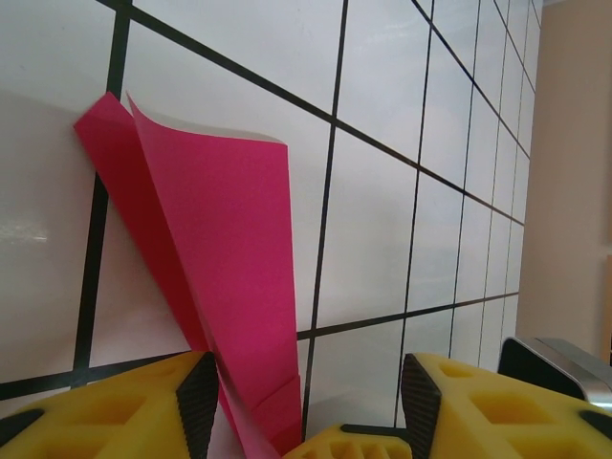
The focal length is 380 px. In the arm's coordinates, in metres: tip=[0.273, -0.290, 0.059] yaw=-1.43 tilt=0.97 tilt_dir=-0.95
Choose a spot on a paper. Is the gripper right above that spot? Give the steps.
Paper: at (221, 249)
Where the gripper would land: (191, 329)
Offset right in the image ~ 0.012 m
Offset up in the image ~ 0.026 m
Image right, in the arm's axes = (cos(yaw), sin(yaw)) = (cos(-1.43), sin(-1.43)) = (0.140, -0.990)
Image up, in the arm's axes = (-sin(yaw), cos(yaw)) = (0.990, 0.140)
Move = offset right * image right + offset up * image up = 0.012 * (0.140, -0.990) + 0.026 * (0.990, 0.140) = (0.027, -0.008) m
Target = tip + move = (0.273, -0.290) + (0.027, -0.008) = (0.300, -0.298) m
Length of the move = sqrt(0.027**2 + (-0.008)**2) = 0.028 m
Lined up (within 0.02 m)? 0.028 >= 0.02, so no
